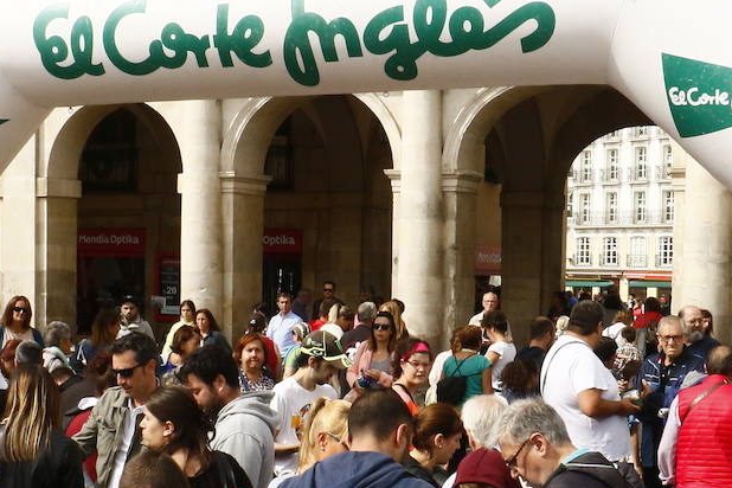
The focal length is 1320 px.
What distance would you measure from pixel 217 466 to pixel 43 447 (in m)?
0.88

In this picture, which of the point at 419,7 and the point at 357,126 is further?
the point at 357,126

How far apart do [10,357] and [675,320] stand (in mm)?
5514

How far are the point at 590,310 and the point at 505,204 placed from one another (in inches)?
622

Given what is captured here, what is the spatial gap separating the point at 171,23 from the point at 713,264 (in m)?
8.10

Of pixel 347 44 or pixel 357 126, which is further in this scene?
pixel 357 126

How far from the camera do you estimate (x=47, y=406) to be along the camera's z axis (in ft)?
18.8

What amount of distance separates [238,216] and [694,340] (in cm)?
941

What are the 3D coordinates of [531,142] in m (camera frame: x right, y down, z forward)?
(2.91, -1.77, 23.63)

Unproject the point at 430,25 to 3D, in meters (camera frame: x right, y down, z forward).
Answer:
(0.42, -1.41, 8.76)

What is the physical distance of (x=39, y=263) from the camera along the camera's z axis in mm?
19262

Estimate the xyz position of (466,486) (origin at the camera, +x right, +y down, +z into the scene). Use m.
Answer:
(0.37, 0.88, 4.77)

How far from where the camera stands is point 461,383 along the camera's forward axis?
31.6ft

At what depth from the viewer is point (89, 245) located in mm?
25396

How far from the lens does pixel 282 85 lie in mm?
9442

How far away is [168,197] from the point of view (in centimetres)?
2474

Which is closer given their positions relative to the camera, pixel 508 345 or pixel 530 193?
pixel 508 345

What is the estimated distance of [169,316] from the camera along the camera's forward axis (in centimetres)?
2341

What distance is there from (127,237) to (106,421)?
1878 centimetres

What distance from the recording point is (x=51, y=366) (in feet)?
30.7

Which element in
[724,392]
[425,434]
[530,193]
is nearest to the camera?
[425,434]

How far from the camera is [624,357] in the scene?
1309cm

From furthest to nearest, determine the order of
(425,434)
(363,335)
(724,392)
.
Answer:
(363,335) → (724,392) → (425,434)
